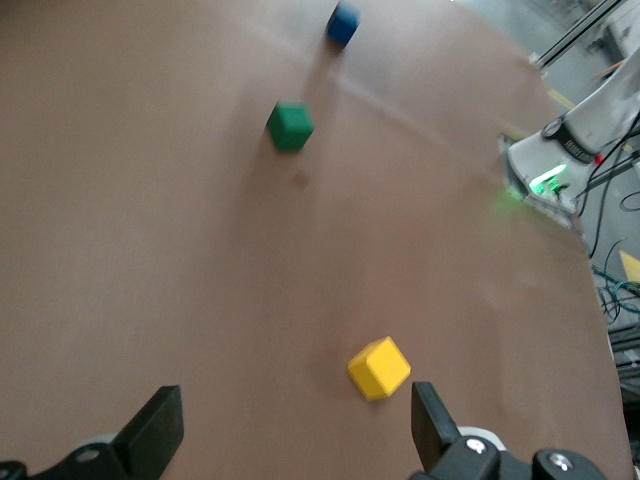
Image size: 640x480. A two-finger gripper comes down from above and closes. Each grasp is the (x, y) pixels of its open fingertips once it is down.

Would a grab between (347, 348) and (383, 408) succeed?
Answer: Yes

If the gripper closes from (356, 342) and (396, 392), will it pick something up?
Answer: Yes

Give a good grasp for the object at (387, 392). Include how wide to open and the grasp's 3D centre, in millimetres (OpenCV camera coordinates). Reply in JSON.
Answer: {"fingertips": [[354, 341], [393, 399]], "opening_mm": 89, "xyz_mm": [66, 164, 504]}

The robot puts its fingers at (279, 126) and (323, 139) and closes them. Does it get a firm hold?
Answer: No

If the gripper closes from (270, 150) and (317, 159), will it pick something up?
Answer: No

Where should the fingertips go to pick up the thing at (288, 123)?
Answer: [[268, 135], [313, 144]]

